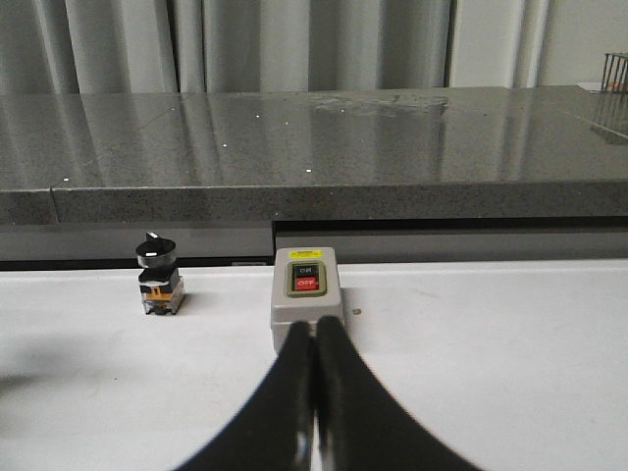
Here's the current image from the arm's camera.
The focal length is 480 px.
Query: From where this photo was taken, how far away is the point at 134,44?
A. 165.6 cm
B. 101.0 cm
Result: B. 101.0 cm
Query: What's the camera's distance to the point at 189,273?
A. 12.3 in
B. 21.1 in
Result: B. 21.1 in
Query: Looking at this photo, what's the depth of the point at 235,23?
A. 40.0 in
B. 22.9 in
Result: A. 40.0 in
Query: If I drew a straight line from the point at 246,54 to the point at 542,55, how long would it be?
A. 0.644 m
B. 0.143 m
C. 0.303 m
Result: A. 0.644 m
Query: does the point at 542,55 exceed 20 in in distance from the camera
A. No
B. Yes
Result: B. Yes
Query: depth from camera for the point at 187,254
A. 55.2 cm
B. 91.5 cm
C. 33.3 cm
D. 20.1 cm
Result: A. 55.2 cm
